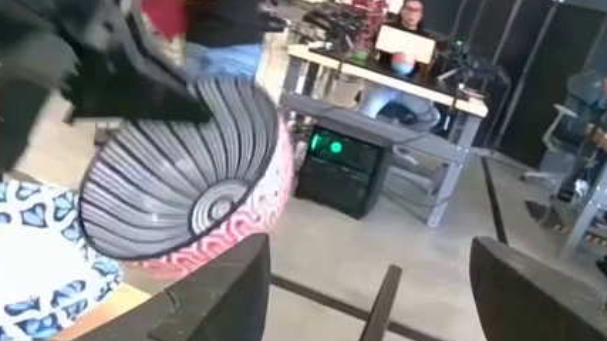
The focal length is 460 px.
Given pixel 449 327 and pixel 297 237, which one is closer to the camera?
pixel 449 327

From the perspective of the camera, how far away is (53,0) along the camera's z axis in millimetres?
244

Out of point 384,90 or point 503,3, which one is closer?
point 384,90

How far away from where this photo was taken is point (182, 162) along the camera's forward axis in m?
0.32

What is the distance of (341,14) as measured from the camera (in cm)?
334.8

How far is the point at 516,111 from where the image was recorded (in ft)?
16.01

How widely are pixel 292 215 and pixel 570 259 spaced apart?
6.777 ft

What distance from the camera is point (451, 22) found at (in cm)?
457.0

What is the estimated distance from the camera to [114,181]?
31.3 cm

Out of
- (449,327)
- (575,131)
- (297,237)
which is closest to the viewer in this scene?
(449,327)

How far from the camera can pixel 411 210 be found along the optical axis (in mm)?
3304

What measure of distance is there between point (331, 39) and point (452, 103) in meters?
1.02

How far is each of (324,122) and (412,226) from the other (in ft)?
3.03

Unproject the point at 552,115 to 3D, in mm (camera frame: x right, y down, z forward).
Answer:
(2635, -579, 4704)

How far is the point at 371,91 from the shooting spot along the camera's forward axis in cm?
324.5

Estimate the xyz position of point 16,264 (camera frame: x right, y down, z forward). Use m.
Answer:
(-0.253, 0.084, 0.416)

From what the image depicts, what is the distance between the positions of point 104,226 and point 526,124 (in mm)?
5231

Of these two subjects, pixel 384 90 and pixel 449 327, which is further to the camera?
pixel 384 90

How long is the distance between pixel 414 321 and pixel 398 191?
1.49 metres

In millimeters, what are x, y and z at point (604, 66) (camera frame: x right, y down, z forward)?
(2983, -1034, 4357)

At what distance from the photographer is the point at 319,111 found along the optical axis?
3.10 meters

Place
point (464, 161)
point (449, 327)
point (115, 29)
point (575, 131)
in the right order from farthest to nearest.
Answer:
point (575, 131)
point (464, 161)
point (449, 327)
point (115, 29)

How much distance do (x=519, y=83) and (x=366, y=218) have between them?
294.1cm
